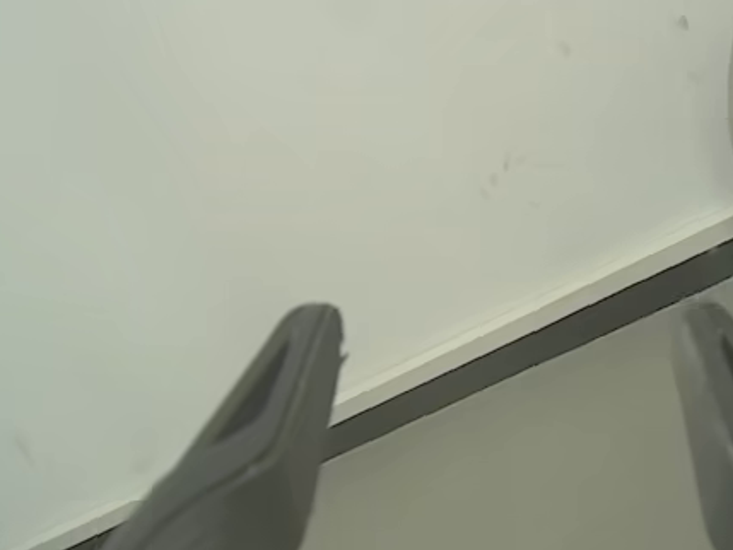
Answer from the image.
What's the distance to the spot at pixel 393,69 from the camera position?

That's 64.9 centimetres.

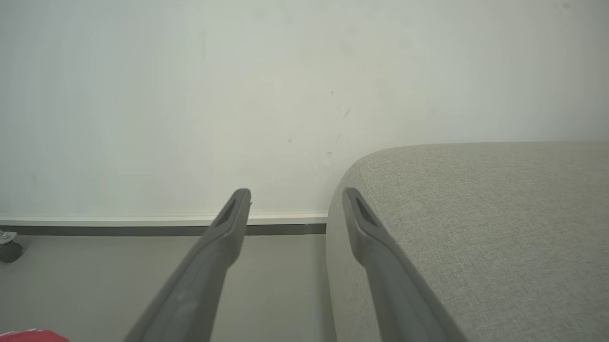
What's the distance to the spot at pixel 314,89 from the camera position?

That's 43.3 centimetres.

